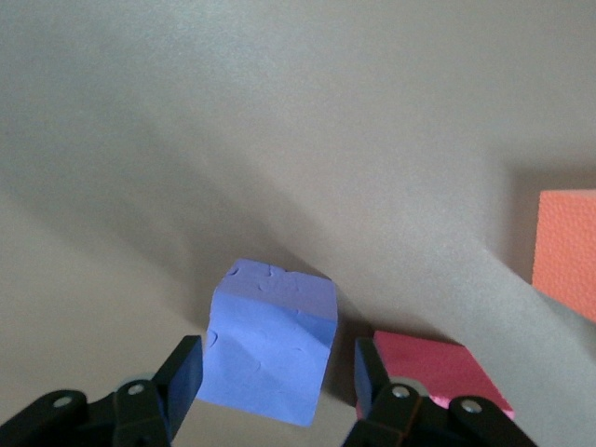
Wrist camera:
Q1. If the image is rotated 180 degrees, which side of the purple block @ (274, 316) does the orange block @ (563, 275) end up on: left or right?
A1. left

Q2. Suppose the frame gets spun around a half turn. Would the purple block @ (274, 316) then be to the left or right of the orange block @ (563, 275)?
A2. right

